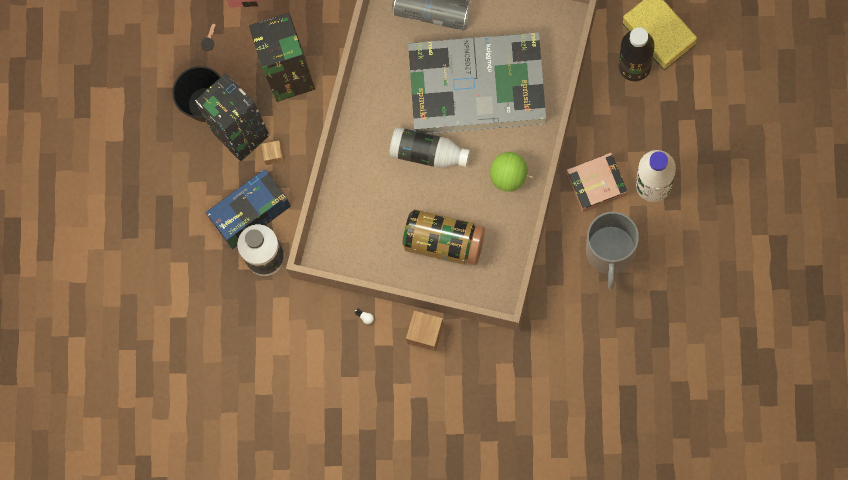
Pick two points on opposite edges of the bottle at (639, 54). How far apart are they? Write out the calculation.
Physical span ≈ 5.5 cm
Opposite edges: (620, 51), (652, 56)
Span in the image = √((652 − 620)² + (56 − 51)²) = 32 px
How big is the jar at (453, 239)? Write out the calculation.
Physical span ≈ 13.1 cm
Opposite edges: (405, 229), (481, 246)
Span in the image = √((481 − 405)² + (246 − 229)²) = 78 px
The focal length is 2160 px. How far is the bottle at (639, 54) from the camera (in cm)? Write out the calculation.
Depth = focal length × physical span / span in the image = 2160 × 5.5 / 32 = 371.2 cm
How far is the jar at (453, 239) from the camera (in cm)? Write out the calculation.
Depth = focal length × physical span / span in the image = 2160 × 13.1 / 78 = 362.8 cm
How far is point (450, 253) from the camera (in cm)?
362.1
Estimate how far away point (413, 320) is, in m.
3.613
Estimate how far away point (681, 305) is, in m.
3.645
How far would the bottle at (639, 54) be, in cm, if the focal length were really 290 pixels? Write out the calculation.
Depth = focal length × physical span / span in the image = 290 × 5.5 / 32 = 49.8 cm
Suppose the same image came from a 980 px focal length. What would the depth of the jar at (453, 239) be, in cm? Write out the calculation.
Depth = focal length × physical span / span in the image = 980 × 13.1 / 78 = 164.6 cm
